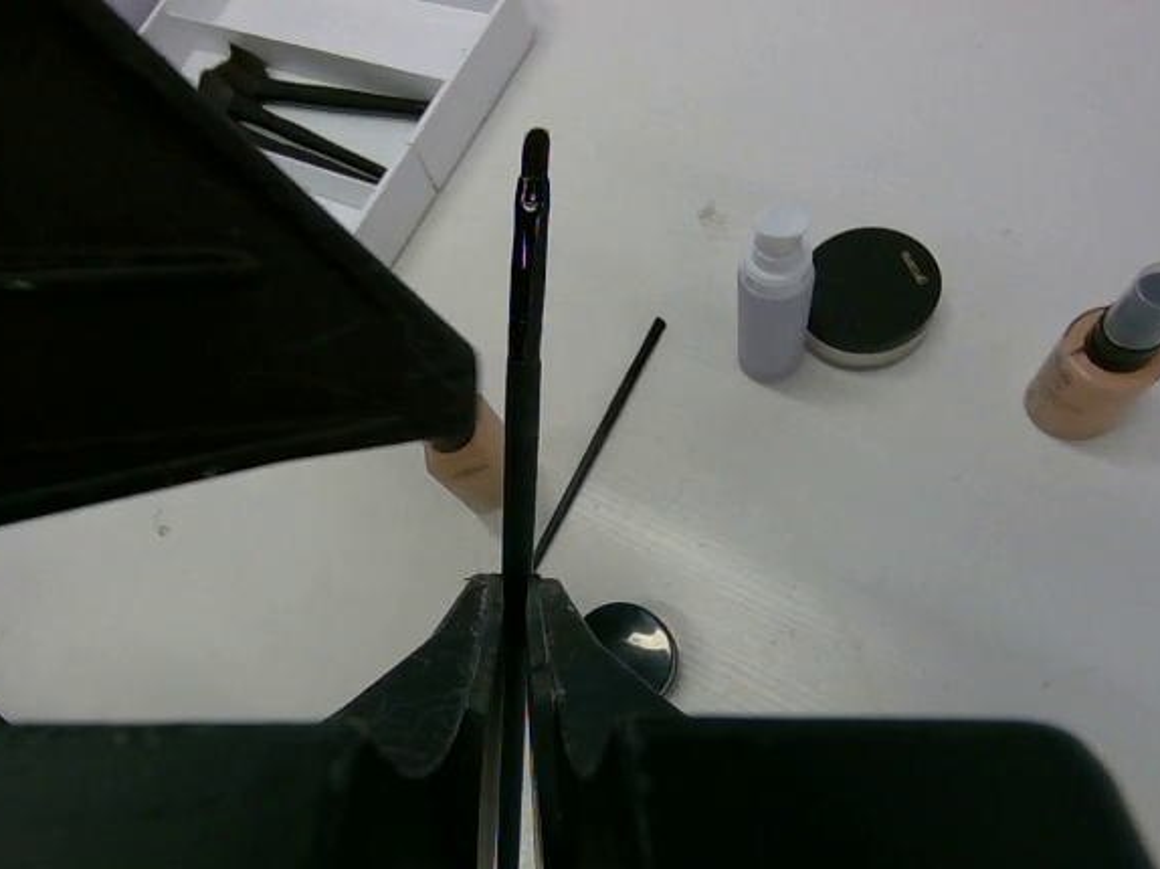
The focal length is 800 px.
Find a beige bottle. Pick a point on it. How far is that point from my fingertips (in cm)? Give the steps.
Where the fingertips would meet: at (514, 593), depth ≈ 14.9 cm
Beige bottle: at (1112, 352), depth ≈ 28.7 cm
Ahead = object depth − fingertip depth = 28.7 − 14.9 = 13.8 cm
Right of the fingertips ≈ 21.8 cm
Down from the fingertips ≈ -6.8 cm
Total distance = √(ahead² + right² + down²) = √(13.8² + 21.8² + (-6.8)²) = 26.7 cm
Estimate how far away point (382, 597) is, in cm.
40.6
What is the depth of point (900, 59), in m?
0.422
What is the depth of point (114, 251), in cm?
8.5
